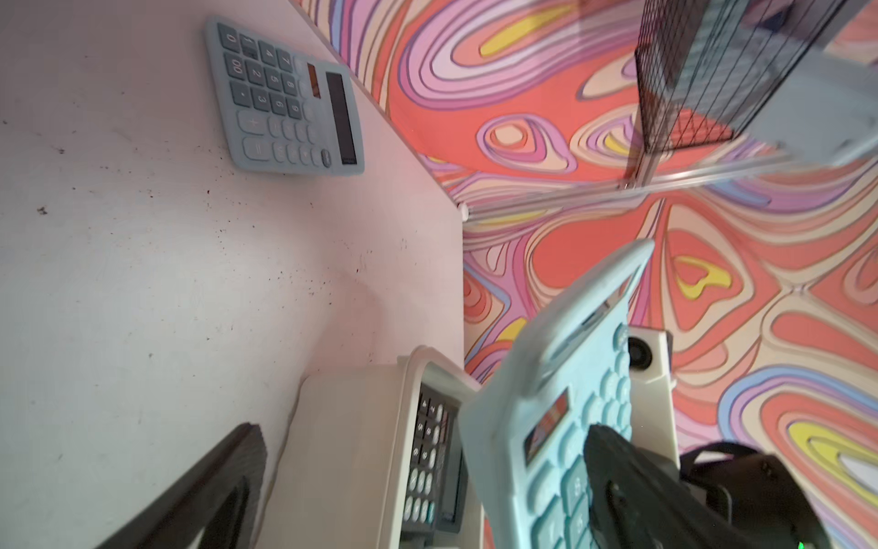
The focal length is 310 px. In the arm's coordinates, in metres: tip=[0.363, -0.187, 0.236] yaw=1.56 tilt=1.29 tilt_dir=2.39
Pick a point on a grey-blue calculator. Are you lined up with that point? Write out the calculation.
Grey-blue calculator: pixel (284, 99)
Where the gripper would land, going straight down: (441, 443)
Error right in the image: about 0.061 m, after correcting for the viewing angle (in raw pixels, the point is left of the landing spot)
Error up in the image: about 0.264 m
Image right, in the arm's axes = (cos(yaw), sin(yaw)) = (cos(1.56), sin(1.56)) = (0.011, 1.000)
Image up, in the arm's axes = (-sin(yaw), cos(yaw)) = (-1.000, 0.011)
Move = error right * image right + error up * image up = 0.061 * (0.011, 1.000) + 0.264 * (-1.000, 0.011) = (-0.263, 0.064) m
Goal = tip + move = (0.363, -0.187) + (-0.263, 0.064) = (0.100, -0.123) m
Length of the move = sqrt((-0.263)^2 + 0.064^2) = 0.271 m
Lined up (within 0.02 m)? 0.271 >= 0.02, so no
